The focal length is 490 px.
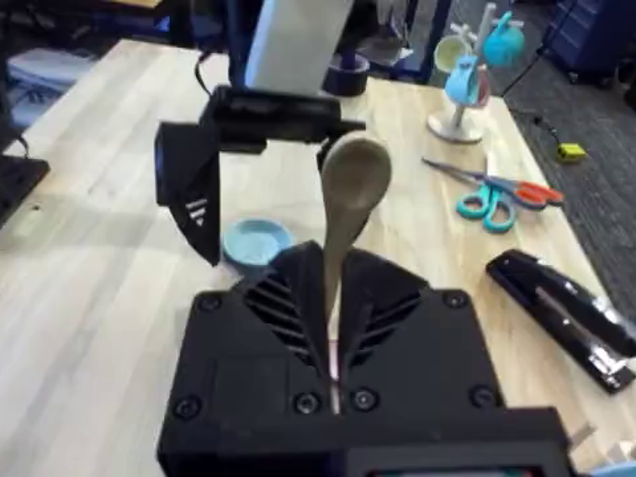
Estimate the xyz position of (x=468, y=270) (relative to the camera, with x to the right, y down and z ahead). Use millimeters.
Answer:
(179, 39, 573)

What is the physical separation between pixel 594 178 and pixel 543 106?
31.84 inches

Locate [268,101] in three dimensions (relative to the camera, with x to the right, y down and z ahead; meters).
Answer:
(-0.037, -0.103, 0.362)

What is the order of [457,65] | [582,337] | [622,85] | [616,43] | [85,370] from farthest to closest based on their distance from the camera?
[622,85] > [616,43] > [457,65] > [582,337] > [85,370]

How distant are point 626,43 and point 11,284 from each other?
4.00m

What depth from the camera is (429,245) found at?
23.58 inches

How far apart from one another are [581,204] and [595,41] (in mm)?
1706

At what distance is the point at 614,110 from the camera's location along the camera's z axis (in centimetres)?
320.8

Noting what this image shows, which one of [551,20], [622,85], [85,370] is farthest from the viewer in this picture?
[551,20]

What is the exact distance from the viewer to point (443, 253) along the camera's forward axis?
0.59m

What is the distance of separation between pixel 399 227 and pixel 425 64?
6.875 ft

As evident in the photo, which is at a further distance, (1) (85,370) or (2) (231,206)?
(2) (231,206)

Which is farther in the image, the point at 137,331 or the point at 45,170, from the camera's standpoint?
the point at 45,170

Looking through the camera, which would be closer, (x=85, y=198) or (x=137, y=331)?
(x=137, y=331)

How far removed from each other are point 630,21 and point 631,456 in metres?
3.76

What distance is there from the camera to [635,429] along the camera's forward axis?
438mm

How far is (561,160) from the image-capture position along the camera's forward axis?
2.59 metres

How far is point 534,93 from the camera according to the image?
3.23m

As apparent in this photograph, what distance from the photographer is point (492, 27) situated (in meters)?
0.73

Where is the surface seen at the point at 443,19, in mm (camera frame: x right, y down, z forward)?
(588, -1031, 2247)

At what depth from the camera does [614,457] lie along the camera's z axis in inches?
16.13

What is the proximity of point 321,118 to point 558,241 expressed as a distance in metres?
0.42

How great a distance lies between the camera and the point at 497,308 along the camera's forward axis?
534mm
